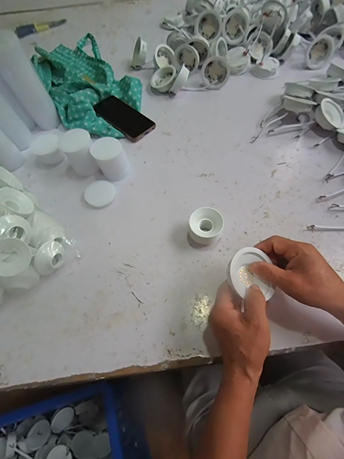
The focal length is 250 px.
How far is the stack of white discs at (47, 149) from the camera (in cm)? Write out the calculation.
Opposite edges: (31, 142), (64, 158)
True span across the line of sight ≈ 8.1 cm
Span in pixels = sqrt((64 - 31)^2 + (158 - 142)^2) = 37 px
Depth = focal length * true span / span in pixels = 250 * 8.1 / 37 = 54.7 cm
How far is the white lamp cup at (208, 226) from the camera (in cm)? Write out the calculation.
Opposite edges: (206, 206), (206, 245)
True span across the line of sight ≈ 6.7 cm
Span in pixels = 245 - 206 = 39 px
Depth = focal length * true span / span in pixels = 250 * 6.7 / 39 = 42.9 cm
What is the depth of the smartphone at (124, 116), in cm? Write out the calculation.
Opposite edges: (100, 101), (145, 134)
True span across the line of sight ≈ 13.9 cm
Span in pixels = sqrt((145 - 100)^2 + (134 - 101)^2) = 56 px
Depth = focal length * true span / span in pixels = 250 * 13.9 / 56 = 62.1 cm
